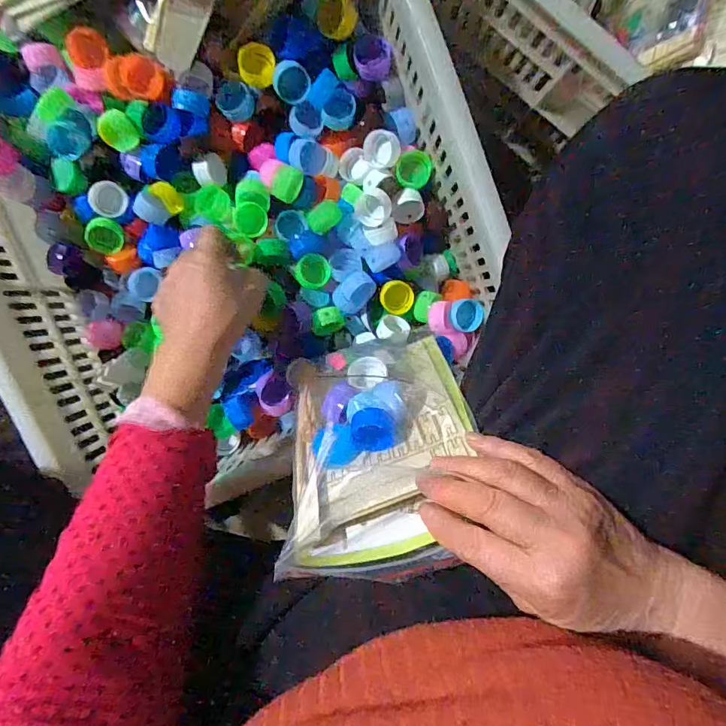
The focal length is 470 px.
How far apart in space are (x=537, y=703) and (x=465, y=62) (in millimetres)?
524

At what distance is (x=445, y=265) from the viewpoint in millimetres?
489

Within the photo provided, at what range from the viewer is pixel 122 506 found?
28.2cm

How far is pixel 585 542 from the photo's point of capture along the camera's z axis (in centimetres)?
23.3

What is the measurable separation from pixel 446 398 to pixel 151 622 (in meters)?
0.240

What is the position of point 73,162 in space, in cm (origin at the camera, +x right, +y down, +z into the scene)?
(-26.8, -18.5, 43.2)

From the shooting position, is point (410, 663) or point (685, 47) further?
point (685, 47)

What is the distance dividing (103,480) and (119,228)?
273 millimetres

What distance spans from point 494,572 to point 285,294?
0.315 meters

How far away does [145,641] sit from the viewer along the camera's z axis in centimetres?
25.4

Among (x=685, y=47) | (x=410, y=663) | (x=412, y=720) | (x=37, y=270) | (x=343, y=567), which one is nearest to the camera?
(x=412, y=720)

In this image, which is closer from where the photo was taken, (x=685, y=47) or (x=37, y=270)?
(x=685, y=47)

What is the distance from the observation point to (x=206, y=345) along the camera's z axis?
35.2 centimetres

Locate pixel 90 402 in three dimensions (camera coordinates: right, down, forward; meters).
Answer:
(-0.262, 0.038, 0.449)

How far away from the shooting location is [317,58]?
16.31 inches

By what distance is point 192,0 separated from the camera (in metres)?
0.377

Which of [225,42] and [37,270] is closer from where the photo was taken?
[225,42]

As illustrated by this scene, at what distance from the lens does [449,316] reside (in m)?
0.458

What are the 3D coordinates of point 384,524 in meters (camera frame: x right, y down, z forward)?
(0.014, 0.105, 0.306)

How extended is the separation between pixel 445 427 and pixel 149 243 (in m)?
0.339

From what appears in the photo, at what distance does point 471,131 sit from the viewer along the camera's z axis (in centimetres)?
35.6

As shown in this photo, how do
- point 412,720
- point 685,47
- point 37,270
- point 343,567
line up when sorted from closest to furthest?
point 412,720 < point 343,567 < point 685,47 < point 37,270

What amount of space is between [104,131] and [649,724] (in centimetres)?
54.4
